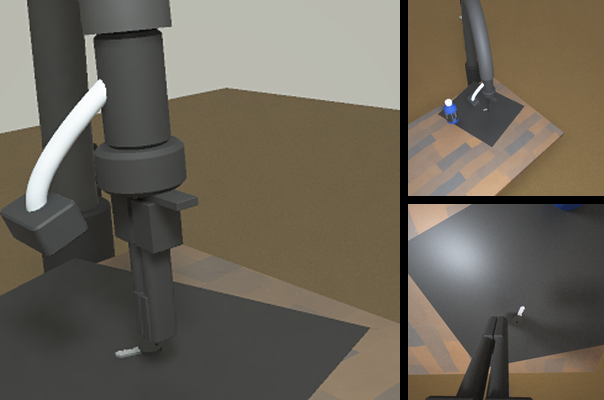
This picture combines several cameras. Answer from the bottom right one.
**Question:** dist the key at column 519, row 316 to pixel column 541, row 274? Tell me briefly.
**Answer:** roughly 8 cm

**Question:** How far is pixel column 458, row 302 from where the picture was taken? Answer in a sentence.
**Answer:** I'd estimate 14 cm.

**Question:** distance between pixel column 429, row 335 and pixel column 458, row 302? Answer in a sentence.
**Answer:** It's about 11 cm.

**Question:** What's the depth of the key at column 519, row 316 in this frame? Answer in a sentence.
**Answer:** That's 14 cm.

**Question:** I'd like to know how much farther pixel column 429, row 335 is than pixel column 450, row 216 from where the camera is. Tell me briefly.
**Answer:** 7 cm farther.

